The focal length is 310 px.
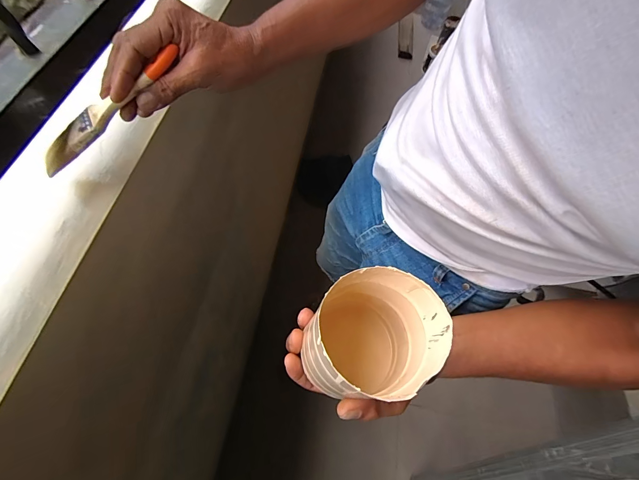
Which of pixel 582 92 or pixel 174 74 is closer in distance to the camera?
pixel 582 92

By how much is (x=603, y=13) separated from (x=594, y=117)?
5.2cm

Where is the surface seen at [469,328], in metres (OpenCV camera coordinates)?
(0.159, 0.094, 0.328)

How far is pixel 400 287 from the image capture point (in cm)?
23.8

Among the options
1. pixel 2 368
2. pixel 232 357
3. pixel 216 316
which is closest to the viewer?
pixel 2 368

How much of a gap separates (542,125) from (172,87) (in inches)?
11.96

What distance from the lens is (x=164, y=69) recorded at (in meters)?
0.284

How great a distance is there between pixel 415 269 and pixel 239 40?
0.326m

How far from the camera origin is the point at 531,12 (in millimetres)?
187

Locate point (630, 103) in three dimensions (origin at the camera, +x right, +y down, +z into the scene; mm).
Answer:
(166, -73, 165)

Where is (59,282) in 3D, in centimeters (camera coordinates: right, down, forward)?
(-24.2, 3.9, 28.8)

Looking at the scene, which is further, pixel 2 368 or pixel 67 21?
pixel 67 21

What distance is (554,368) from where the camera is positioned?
297 millimetres

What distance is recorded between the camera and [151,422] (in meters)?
0.664

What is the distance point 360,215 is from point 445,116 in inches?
8.60

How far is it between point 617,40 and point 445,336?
0.618 feet

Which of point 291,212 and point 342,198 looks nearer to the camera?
point 342,198

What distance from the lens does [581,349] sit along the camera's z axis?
11.62 inches

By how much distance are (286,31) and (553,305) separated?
0.400 m

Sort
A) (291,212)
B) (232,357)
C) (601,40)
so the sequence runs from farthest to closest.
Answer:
(291,212) → (232,357) → (601,40)

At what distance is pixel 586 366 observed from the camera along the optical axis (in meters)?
0.289

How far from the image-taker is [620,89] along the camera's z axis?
0.166 metres

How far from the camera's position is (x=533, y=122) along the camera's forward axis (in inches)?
8.31
